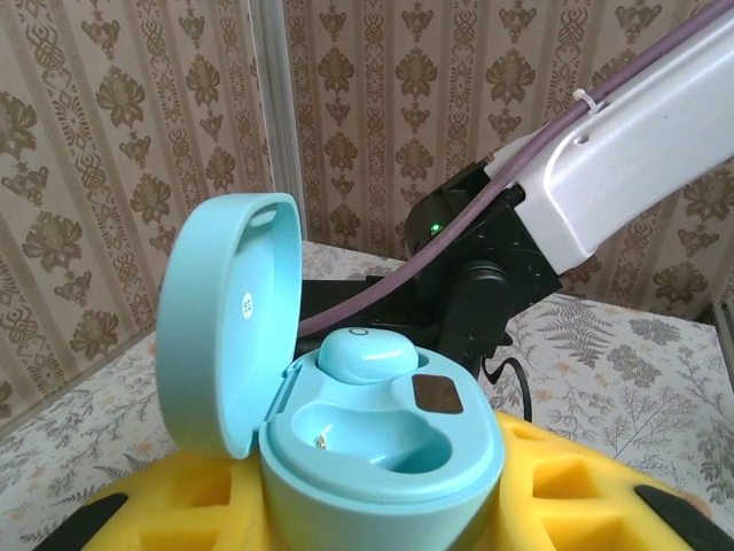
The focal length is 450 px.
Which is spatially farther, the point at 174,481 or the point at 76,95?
the point at 76,95

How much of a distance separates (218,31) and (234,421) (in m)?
0.745

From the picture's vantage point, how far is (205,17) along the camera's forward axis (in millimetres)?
642

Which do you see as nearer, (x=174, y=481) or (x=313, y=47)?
(x=174, y=481)

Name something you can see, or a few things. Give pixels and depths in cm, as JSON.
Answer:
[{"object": "open charging case", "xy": [379, 441], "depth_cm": 7.2}]

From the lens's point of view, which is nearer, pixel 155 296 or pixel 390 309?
pixel 390 309

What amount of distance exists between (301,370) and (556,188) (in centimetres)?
16.4

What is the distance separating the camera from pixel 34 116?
47.6cm

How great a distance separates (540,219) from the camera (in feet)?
0.683

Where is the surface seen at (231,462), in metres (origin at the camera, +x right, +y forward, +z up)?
(-0.021, 0.067, -0.028)

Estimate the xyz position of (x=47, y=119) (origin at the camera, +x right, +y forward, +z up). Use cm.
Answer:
(-35.6, 48.7, 17.2)

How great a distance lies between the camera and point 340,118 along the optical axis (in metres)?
0.773

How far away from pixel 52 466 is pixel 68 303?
0.198 m

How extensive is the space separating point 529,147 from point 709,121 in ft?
0.251

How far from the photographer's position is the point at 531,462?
2.62 inches

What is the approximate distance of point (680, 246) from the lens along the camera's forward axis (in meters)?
0.627

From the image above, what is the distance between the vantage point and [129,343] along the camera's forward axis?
2.054 feet

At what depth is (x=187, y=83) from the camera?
0.638 meters
